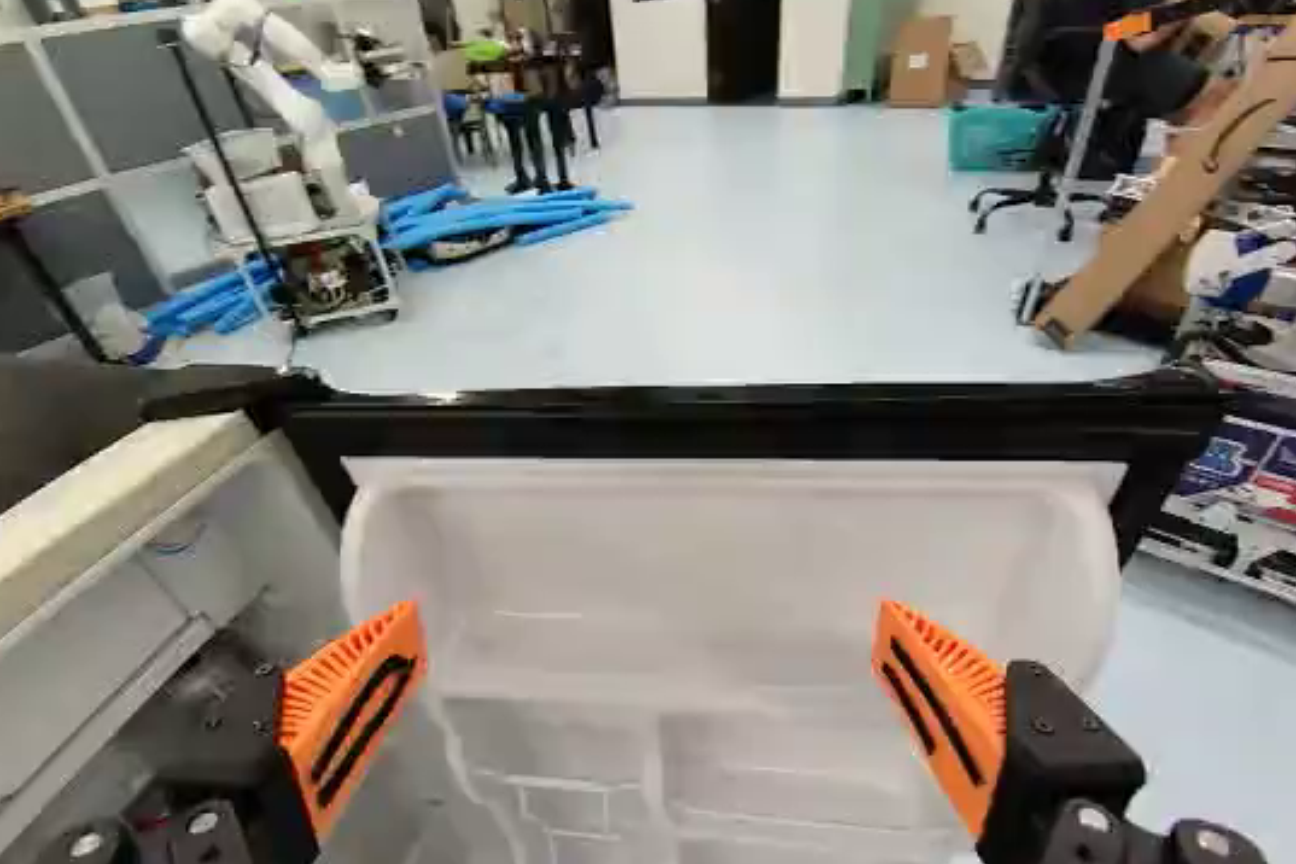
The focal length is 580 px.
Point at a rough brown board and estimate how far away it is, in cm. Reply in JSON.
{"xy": [1089, 285], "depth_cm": 170.7}
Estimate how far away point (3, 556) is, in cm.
22.8
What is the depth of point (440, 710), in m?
0.39
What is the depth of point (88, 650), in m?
0.33
